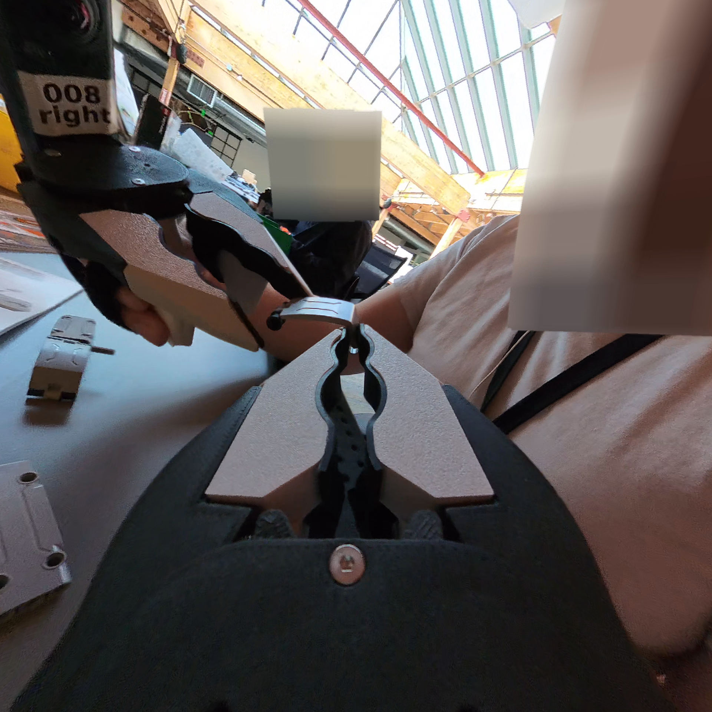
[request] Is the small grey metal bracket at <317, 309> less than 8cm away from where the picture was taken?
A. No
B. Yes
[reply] A
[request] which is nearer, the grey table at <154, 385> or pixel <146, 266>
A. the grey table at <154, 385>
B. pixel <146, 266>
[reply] B
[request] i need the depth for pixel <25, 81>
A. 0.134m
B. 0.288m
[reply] A
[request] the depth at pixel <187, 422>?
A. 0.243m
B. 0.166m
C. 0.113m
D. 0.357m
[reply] A
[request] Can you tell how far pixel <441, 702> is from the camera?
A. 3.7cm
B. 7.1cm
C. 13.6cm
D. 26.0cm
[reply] A
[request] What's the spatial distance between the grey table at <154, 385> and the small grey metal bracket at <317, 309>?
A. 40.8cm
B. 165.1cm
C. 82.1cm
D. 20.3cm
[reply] D
